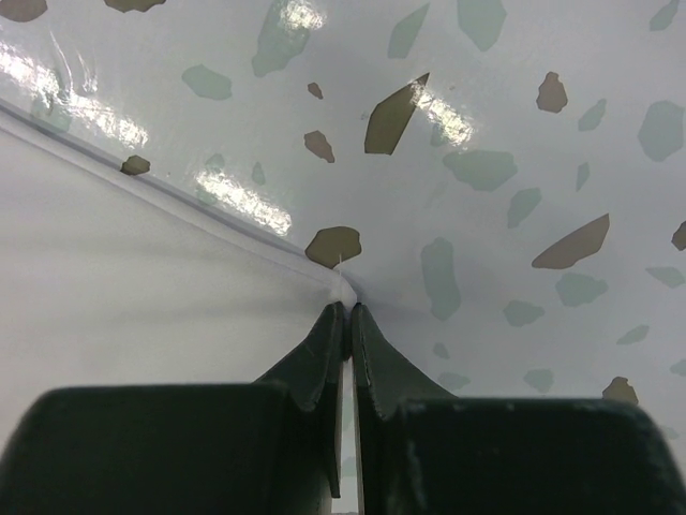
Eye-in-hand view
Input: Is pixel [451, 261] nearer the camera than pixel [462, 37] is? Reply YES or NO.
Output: NO
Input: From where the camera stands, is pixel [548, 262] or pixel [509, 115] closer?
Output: pixel [509, 115]
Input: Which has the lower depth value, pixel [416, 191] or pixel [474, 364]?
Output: pixel [416, 191]
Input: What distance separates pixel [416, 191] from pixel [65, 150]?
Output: 109 mm
